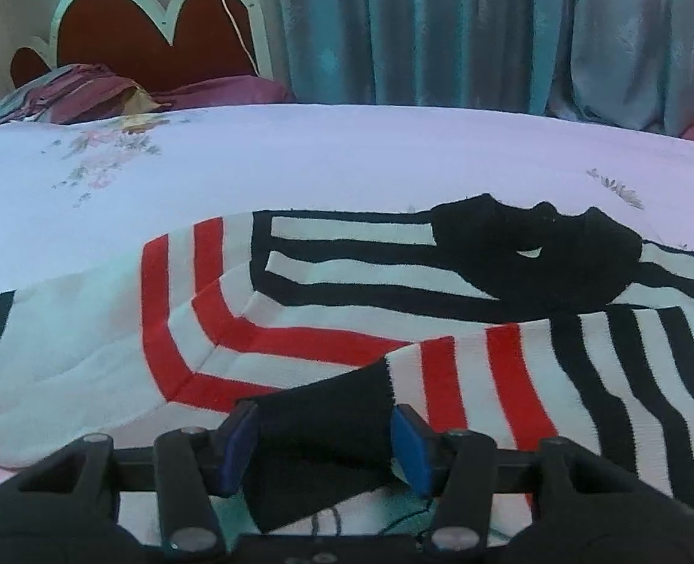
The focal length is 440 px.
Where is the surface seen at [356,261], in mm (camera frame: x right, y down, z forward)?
(6, -12, 270)

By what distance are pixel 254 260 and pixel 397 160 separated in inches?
6.47

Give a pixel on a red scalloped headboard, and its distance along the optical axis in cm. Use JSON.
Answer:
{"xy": [157, 30], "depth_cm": 139.4}

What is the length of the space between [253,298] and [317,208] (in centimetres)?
10.0

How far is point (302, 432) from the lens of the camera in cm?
17.2

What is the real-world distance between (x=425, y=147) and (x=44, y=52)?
203.0 centimetres

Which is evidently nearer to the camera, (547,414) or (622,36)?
(547,414)

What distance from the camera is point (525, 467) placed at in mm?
83

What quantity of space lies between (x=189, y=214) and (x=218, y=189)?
1.45 inches

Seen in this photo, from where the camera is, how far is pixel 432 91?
4.450ft

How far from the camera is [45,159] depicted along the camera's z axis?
18.16 inches

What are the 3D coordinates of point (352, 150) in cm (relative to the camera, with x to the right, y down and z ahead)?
(0.5, -11.9, 38.8)

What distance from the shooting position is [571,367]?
7.64 inches

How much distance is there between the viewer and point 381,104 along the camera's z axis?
1.428 metres

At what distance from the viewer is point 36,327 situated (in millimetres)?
254

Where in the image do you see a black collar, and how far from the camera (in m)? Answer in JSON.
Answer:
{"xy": [545, 276], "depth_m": 0.248}

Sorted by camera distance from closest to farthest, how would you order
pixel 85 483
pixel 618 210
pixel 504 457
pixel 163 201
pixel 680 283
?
pixel 85 483
pixel 504 457
pixel 680 283
pixel 618 210
pixel 163 201

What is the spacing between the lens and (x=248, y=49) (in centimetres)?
142.0

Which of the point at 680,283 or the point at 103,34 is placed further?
the point at 103,34
